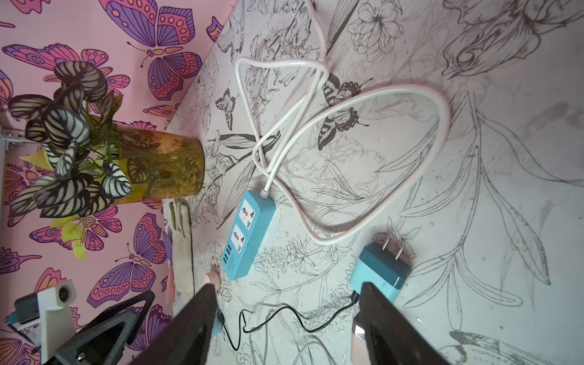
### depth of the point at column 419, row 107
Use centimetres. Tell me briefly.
The depth is 19 centimetres.

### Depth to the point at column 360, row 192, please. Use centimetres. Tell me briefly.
About 23 centimetres.

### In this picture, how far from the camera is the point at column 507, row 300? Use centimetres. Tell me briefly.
It's 15 centimetres away.

